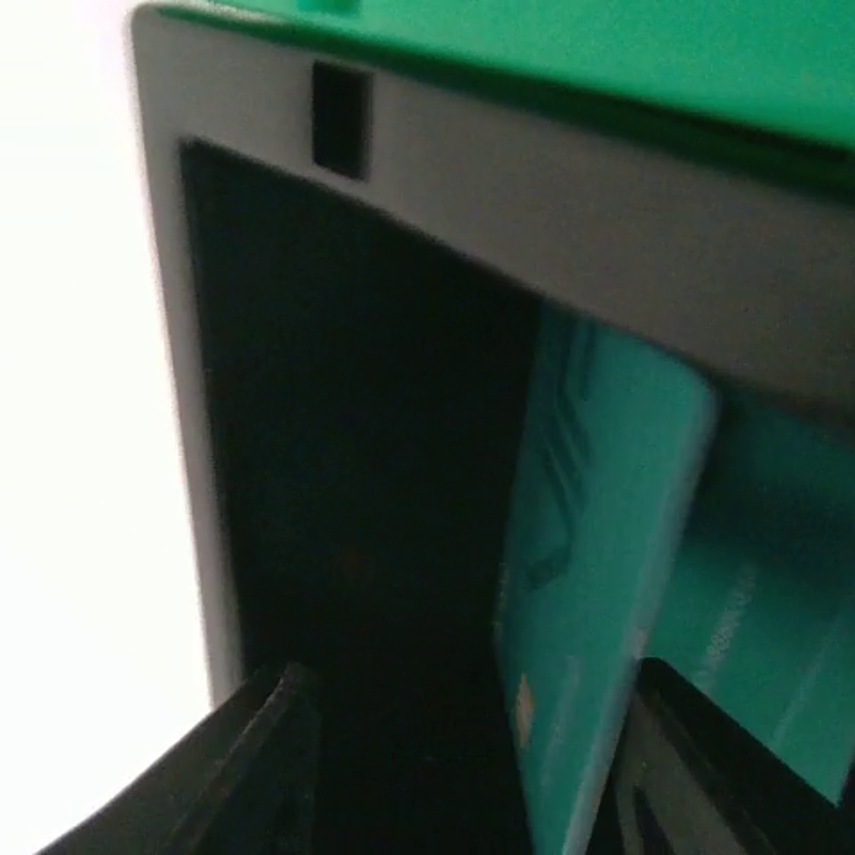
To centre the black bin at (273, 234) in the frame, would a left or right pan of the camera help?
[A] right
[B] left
[B]
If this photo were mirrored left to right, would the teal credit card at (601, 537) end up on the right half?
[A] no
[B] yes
[A]
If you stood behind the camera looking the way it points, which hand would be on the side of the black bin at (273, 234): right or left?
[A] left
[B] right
[A]
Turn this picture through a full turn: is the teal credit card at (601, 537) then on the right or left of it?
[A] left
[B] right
[B]
